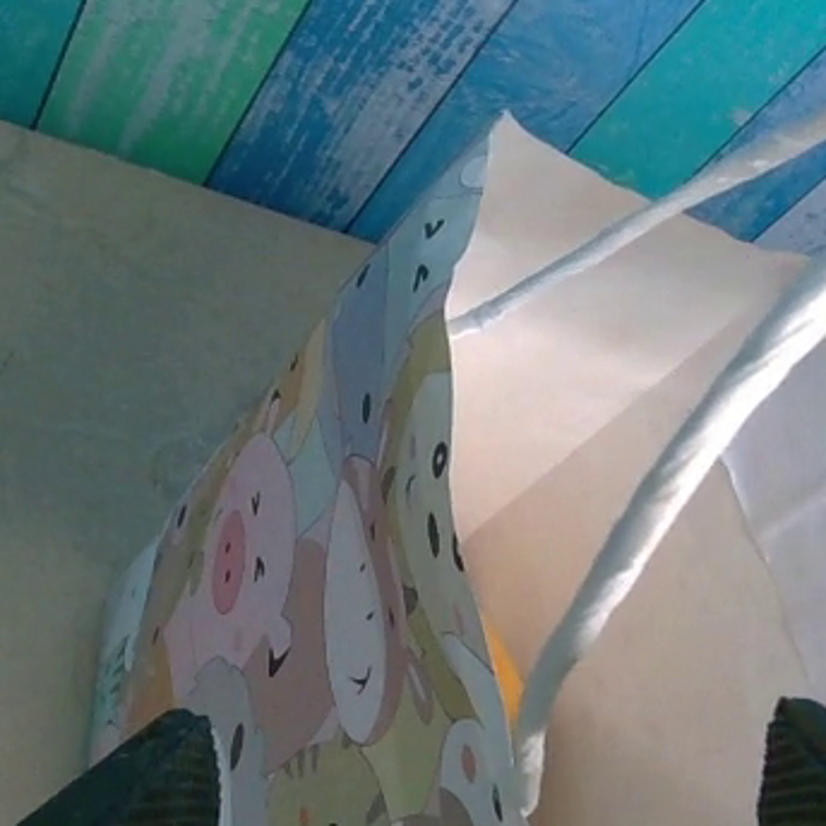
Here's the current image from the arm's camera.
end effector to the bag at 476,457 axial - 20 centimeters
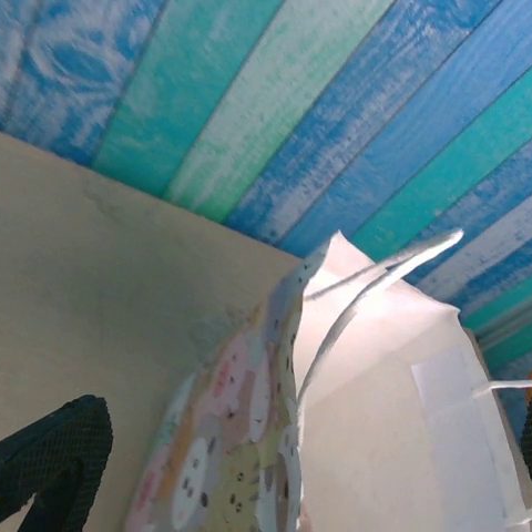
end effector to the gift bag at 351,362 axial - 22 centimeters
